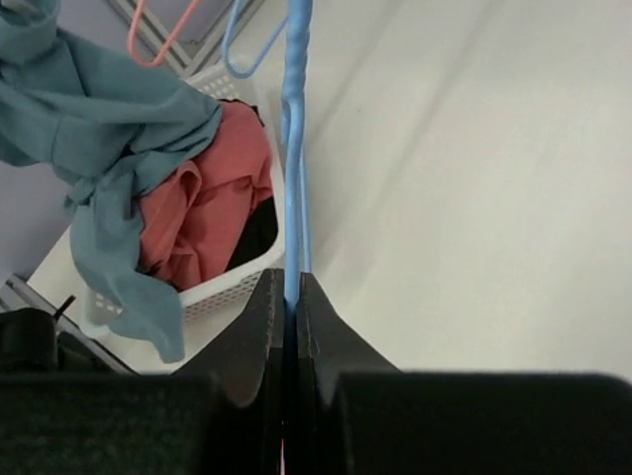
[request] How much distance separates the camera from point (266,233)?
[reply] 22.0 inches
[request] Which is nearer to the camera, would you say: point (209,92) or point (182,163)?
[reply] point (182,163)
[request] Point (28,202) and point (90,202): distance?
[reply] 15.5 inches
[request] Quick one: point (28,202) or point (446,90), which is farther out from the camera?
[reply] point (28,202)
